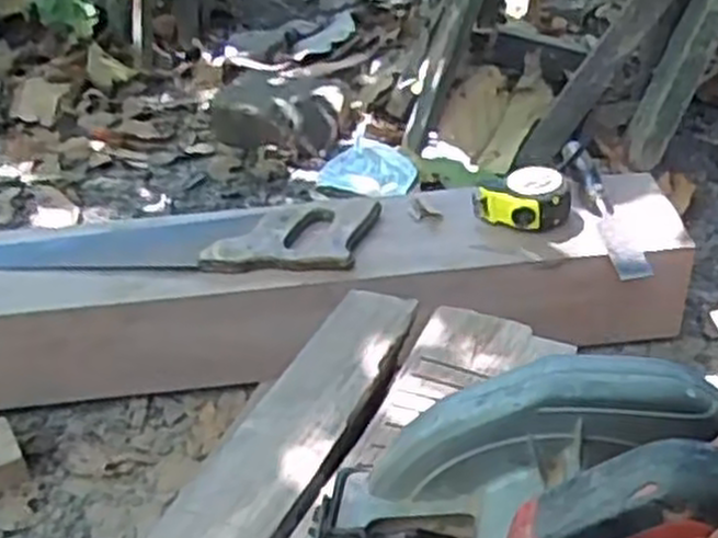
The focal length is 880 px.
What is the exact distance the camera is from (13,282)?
103.7cm

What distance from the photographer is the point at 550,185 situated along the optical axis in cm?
99.1

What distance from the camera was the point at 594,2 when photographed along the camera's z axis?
1.768 meters

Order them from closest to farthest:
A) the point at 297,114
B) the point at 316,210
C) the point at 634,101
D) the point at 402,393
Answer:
the point at 402,393 < the point at 316,210 < the point at 634,101 < the point at 297,114

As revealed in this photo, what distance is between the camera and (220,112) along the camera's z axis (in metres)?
1.540

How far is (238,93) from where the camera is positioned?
1555 millimetres

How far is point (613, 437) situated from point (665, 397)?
0.031m

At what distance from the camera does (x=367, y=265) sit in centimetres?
98.2

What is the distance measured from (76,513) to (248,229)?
0.361 metres

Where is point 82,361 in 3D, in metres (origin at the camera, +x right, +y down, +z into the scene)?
(-0.301, 0.105, 1.021)

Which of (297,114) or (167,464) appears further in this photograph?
(297,114)

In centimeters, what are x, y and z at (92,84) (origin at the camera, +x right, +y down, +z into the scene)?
(-47.4, -32.9, 172.3)

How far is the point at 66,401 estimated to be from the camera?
1.072 meters

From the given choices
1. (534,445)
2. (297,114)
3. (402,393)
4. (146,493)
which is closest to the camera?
(534,445)

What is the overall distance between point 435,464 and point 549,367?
0.074 m

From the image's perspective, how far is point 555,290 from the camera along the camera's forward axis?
97.8 centimetres

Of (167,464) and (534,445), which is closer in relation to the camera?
(534,445)

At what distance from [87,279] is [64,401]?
0.155 meters

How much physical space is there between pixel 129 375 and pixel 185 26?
41.38 inches

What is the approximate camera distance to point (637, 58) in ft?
4.467

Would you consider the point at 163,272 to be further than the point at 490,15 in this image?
No

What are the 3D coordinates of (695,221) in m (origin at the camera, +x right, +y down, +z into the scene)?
(0.482, -0.069, 1.212)

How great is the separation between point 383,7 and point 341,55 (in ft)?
0.674
